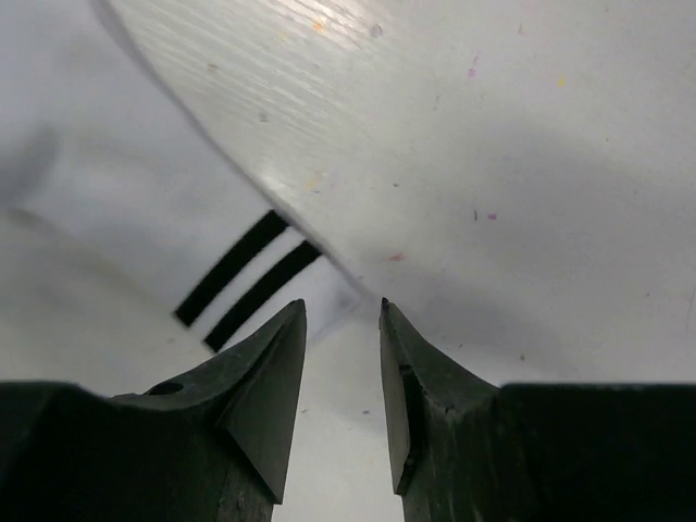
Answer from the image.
What's the z-distance of the surface at (376, 174) from the camera, in cm?
=> 16.8 cm
What's the z-distance of the surface at (419, 436) from the camera, in cm?
=> 6.8 cm
What's the z-distance of the surface at (631, 319) from the camera, in cm?
=> 17.8 cm
What's the z-distance of the surface at (138, 183) from the camera, in cm?
=> 17.9 cm
What's the z-distance of the surface at (26, 255) from the camera, in cm?
=> 19.7 cm
What's the z-distance of the surface at (253, 230) from the camera, in cm?
=> 18.1 cm
The surface at (475, 149) is how far from the camera, in cm?
=> 16.1 cm
